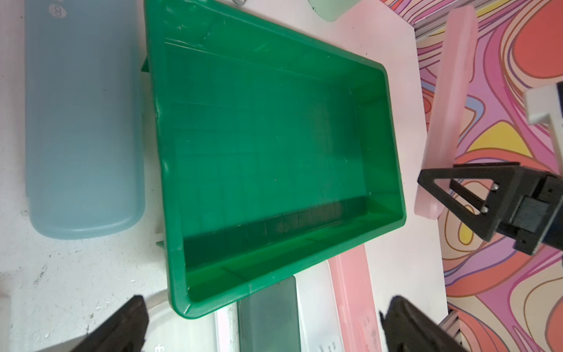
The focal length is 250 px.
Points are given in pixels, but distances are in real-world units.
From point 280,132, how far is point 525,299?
67.2 centimetres

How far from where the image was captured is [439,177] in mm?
276

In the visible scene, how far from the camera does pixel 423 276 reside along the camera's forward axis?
0.579 metres

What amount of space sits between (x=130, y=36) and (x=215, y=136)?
113 mm

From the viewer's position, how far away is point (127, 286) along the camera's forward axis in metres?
0.205

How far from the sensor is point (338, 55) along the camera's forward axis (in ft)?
1.103

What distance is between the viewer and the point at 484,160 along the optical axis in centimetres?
64.0

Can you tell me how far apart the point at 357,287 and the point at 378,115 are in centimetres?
26.7

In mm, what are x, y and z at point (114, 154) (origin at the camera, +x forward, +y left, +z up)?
(192, 136, 16)

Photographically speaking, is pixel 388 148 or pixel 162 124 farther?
pixel 388 148

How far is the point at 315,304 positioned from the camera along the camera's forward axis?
1.134 feet

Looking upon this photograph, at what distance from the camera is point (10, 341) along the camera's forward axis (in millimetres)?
158

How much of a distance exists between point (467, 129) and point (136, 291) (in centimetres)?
78.0

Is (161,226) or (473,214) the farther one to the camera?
(473,214)

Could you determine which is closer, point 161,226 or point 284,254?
point 161,226

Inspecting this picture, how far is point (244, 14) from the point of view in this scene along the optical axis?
236 millimetres

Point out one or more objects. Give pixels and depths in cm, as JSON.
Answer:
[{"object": "blue pencil case", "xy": [82, 106], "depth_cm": 18.0}, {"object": "pink translucent pencil case", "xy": [451, 98], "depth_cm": 28.0}, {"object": "storage box", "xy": [158, 113], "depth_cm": 17.6}]

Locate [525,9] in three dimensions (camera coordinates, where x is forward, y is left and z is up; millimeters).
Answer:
(579, -538, 348)
